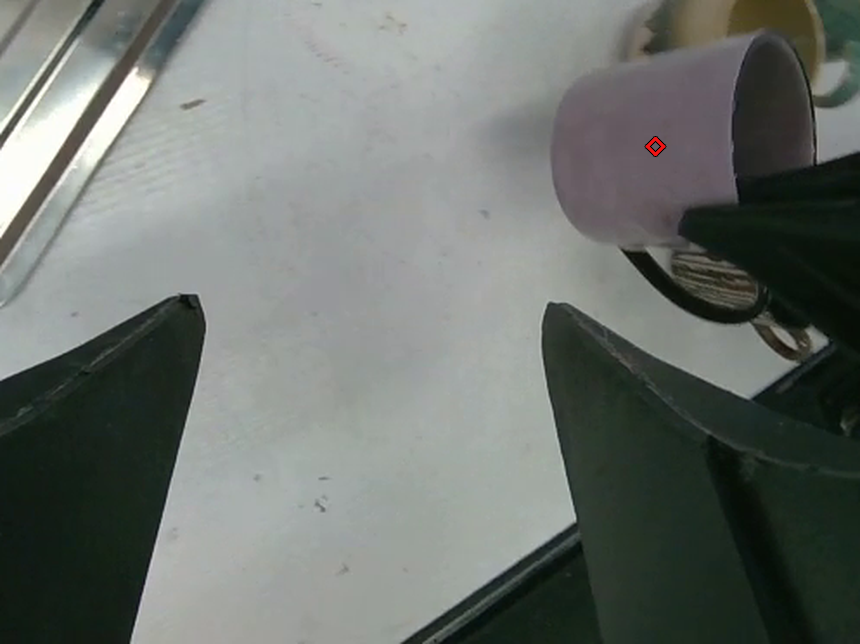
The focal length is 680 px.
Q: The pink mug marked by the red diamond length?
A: Probably 116 millimetres.
